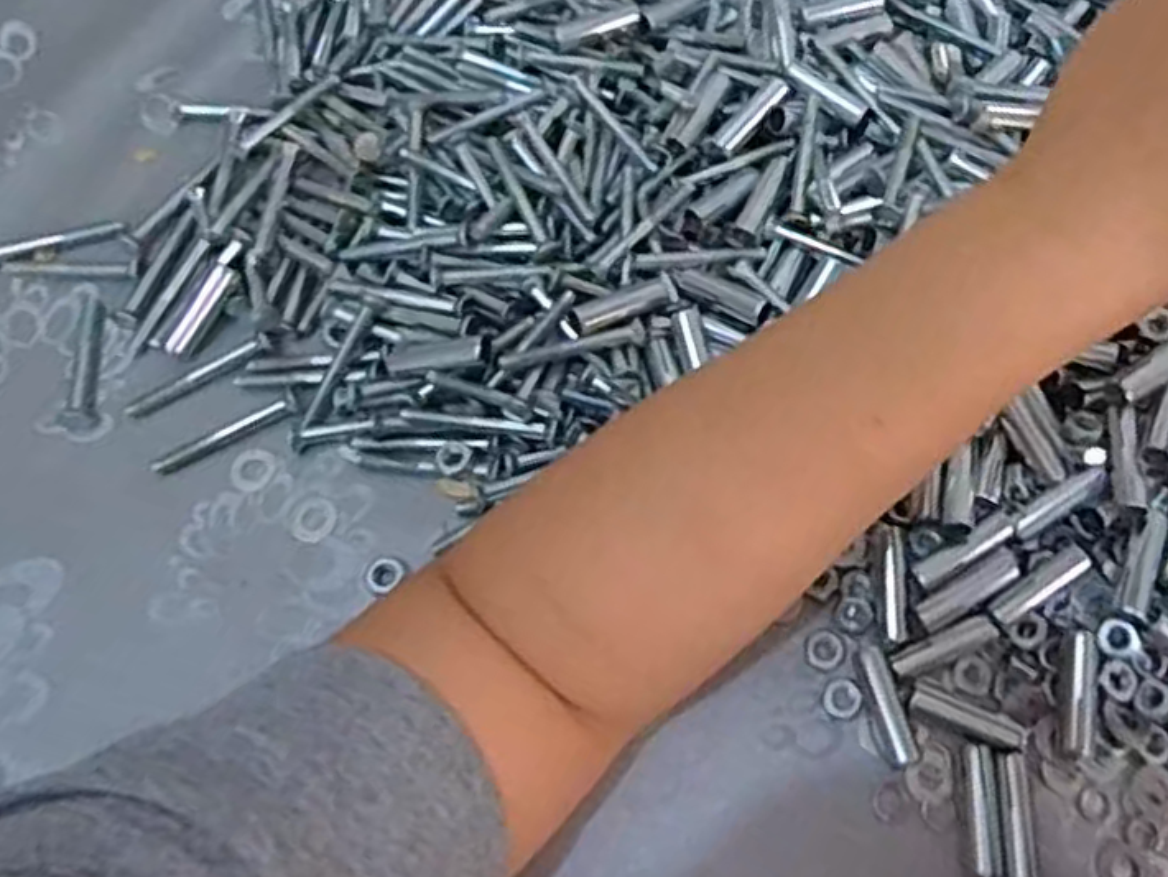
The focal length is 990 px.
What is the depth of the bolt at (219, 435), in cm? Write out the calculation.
Edges: (152, 471), (298, 401)
Real size ≈ 6.0 cm
Size in pixels = √((298 − 152)² + (471 − 401)²) = 162 px
Depth = focal length × real size / size in pixels = 990 × 6.0 / 162 = 36.7 cm
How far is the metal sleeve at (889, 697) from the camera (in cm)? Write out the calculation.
Edges: (864, 642), (905, 768)
Real size ≈ 4.5 cm
Size in pixels = √((905 − 864)² + (768 − 642)²) = 133 px
Depth = focal length × real size / size in pixels = 990 × 4.5 / 133 = 33.5 cm
